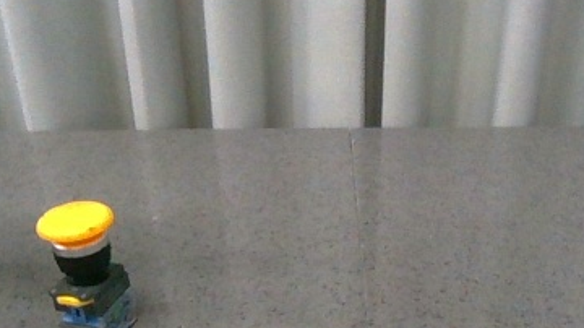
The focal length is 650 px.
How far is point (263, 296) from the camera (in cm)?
40.2
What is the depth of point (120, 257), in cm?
44.7
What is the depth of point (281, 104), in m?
0.701
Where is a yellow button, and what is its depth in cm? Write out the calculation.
Position in the image: (73, 223)
Edges: (36, 224), (111, 224)
Span in pixels = 111 − 36 = 75 px
Physical span ≈ 3.8 cm
Distance = focal length × physical span / span in pixels = 650 × 3.8 / 75 = 32.9 cm
